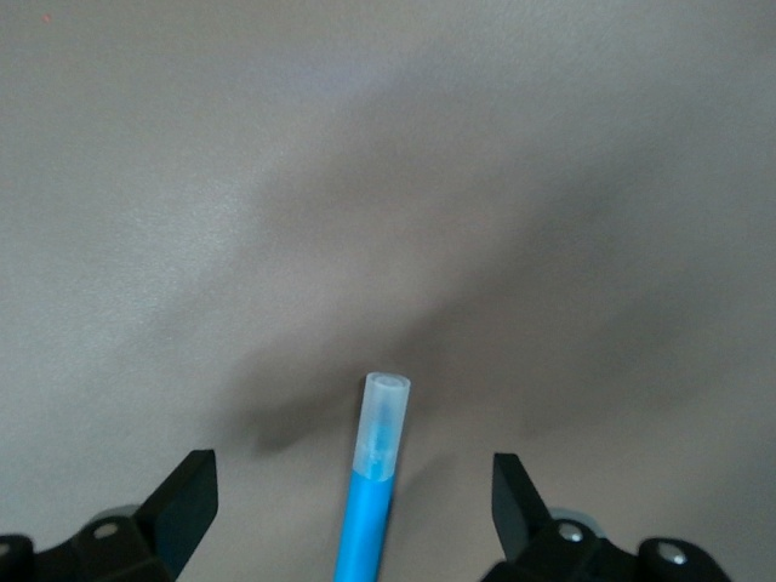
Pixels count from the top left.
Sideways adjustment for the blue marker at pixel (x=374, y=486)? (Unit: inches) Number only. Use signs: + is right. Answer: 0.2
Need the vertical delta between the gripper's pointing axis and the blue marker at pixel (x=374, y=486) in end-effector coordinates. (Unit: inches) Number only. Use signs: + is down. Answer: 0.4
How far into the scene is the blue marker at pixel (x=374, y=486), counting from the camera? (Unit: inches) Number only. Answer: 6.6
